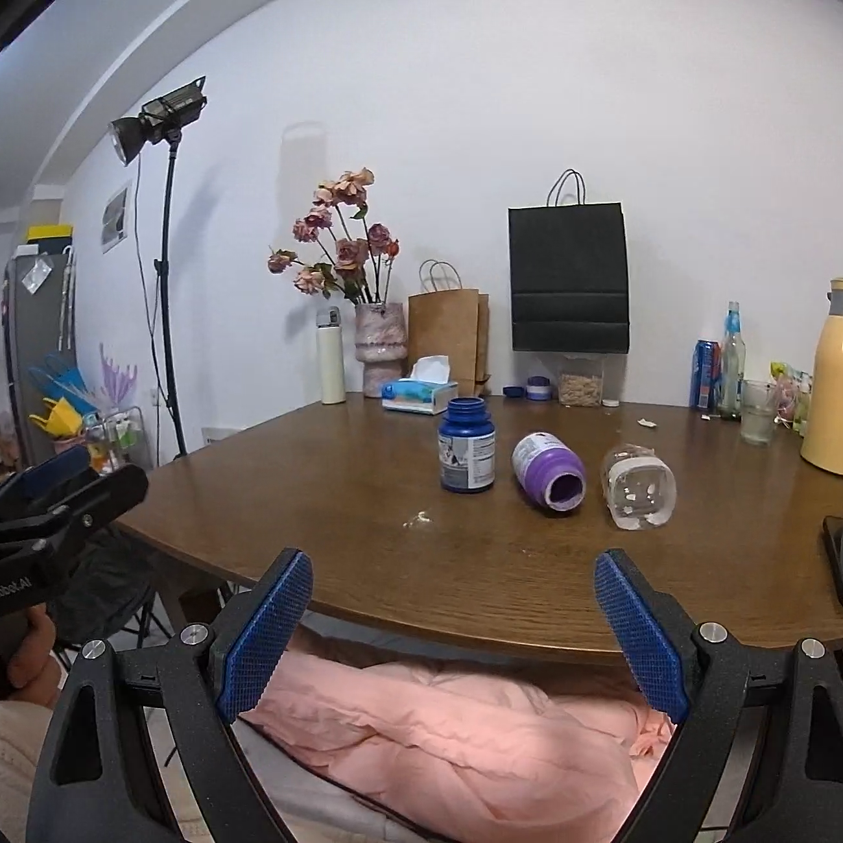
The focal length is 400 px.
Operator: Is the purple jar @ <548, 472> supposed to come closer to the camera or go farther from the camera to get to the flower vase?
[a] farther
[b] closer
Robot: [a] farther
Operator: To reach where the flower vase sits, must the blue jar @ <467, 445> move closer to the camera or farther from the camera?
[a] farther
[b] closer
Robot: [a] farther
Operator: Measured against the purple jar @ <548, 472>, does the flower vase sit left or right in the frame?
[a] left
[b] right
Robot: [a] left
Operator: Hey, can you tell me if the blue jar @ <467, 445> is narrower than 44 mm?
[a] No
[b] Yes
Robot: [a] No
